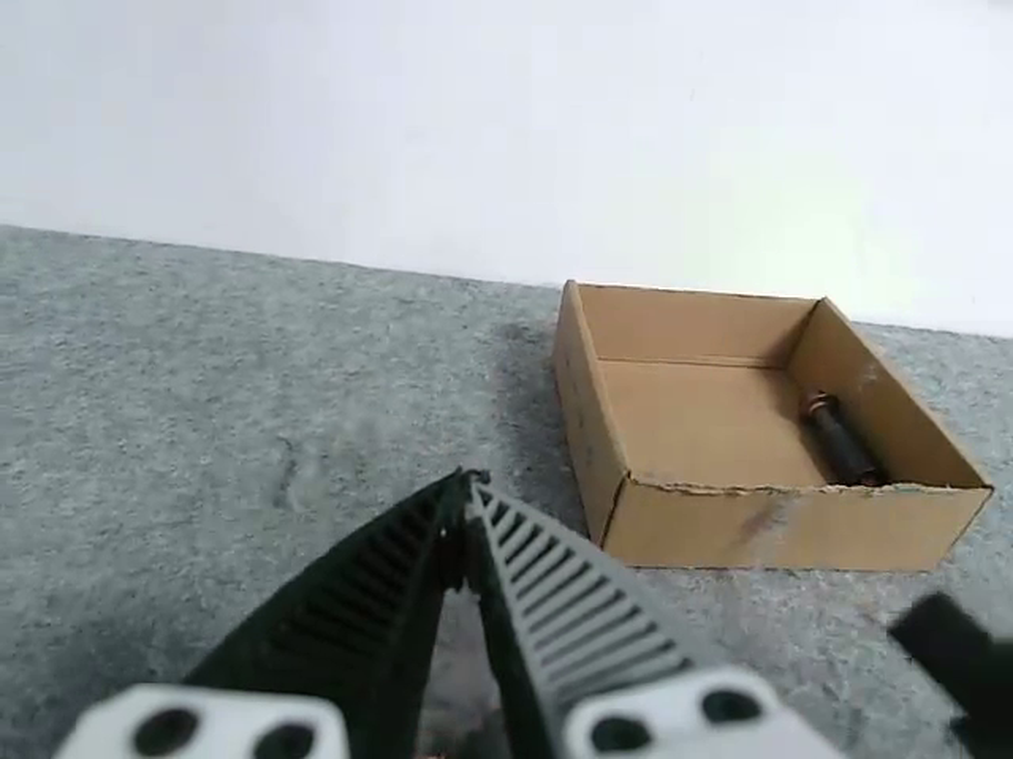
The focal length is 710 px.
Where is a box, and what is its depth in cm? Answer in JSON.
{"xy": [744, 524], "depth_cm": 27.3}
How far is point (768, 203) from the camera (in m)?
0.442
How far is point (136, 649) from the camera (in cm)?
23.5
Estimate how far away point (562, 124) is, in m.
0.419
